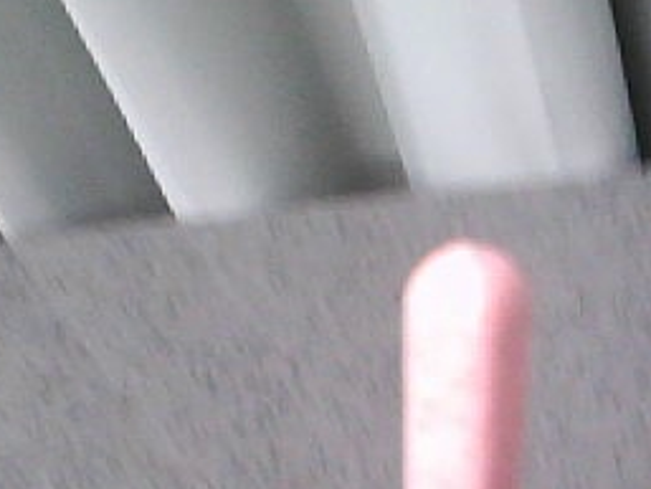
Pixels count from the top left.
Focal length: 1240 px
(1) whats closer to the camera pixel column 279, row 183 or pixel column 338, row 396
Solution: pixel column 338, row 396
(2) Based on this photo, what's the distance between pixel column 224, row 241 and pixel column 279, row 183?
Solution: 35 mm
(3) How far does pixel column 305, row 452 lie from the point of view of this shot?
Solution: 404 mm
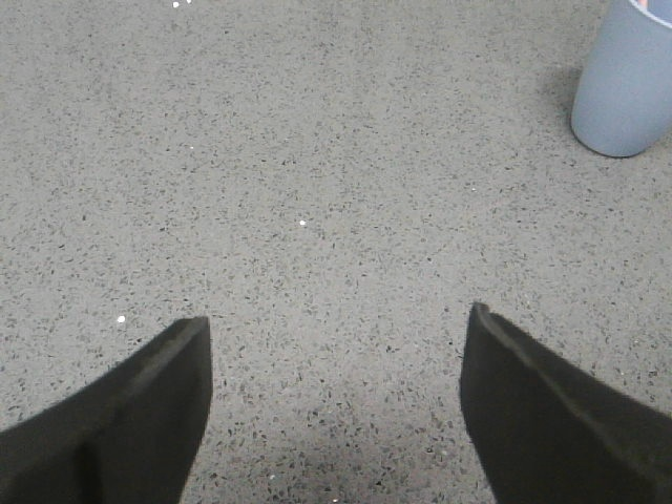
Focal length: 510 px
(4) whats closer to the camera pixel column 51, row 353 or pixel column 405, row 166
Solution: pixel column 51, row 353
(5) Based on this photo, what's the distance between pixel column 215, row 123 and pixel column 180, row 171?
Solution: 49 mm
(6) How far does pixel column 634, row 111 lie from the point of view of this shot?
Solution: 315 mm
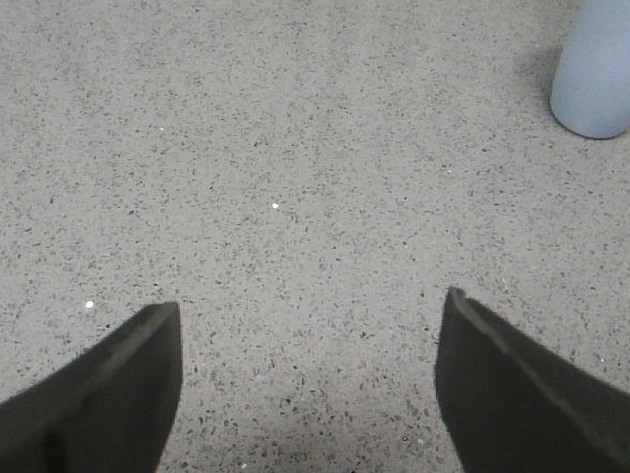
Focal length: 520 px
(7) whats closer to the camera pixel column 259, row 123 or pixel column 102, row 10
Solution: pixel column 259, row 123
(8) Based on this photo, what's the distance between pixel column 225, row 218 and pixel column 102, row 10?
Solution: 226 mm
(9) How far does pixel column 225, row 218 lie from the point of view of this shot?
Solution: 311 mm
